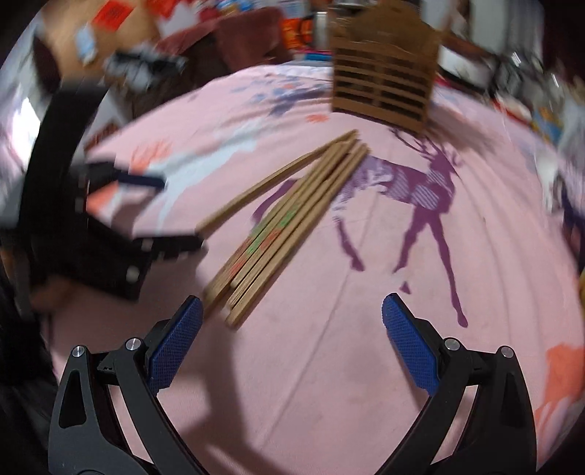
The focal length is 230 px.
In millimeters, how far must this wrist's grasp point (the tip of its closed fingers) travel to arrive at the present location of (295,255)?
31

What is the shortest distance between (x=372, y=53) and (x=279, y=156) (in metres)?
0.188

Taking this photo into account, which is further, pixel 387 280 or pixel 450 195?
pixel 450 195

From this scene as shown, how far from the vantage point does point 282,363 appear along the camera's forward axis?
0.109 meters

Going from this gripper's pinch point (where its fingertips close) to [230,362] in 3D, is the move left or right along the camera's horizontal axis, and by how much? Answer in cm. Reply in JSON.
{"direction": "left", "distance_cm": 3.7}

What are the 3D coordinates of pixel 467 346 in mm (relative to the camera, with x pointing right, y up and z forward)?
(111, -72, 97)

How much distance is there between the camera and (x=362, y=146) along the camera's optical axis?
228mm

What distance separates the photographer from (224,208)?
0.592 ft

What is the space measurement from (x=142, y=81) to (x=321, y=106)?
1.674 m

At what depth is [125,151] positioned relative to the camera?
0.286 meters

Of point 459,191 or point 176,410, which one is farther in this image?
point 459,191

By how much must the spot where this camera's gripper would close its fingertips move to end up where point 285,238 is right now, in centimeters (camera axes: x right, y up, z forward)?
(-0.6, 3.3, 2.8)

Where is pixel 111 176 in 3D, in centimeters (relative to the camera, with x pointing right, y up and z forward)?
(-16.4, 5.2, 14.9)

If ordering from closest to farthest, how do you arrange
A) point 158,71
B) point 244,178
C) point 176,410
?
point 176,410, point 244,178, point 158,71

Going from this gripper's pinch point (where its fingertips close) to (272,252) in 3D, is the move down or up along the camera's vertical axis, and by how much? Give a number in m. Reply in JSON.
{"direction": "up", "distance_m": 0.024}

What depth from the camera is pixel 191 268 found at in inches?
5.86

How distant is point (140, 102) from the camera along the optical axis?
4.282 feet

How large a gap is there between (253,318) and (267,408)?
5.5 centimetres

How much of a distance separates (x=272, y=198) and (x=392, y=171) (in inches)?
4.72

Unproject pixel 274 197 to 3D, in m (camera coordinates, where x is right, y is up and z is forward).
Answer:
(-0.015, 0.030, 0.187)

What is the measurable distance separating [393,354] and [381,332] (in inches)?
0.61

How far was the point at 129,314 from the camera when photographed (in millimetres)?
126

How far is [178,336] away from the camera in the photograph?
80 mm

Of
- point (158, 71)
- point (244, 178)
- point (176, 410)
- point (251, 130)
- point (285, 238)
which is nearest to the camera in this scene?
point (176, 410)

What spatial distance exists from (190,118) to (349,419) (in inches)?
16.86

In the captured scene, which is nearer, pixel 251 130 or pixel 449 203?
pixel 449 203

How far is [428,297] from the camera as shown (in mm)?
123
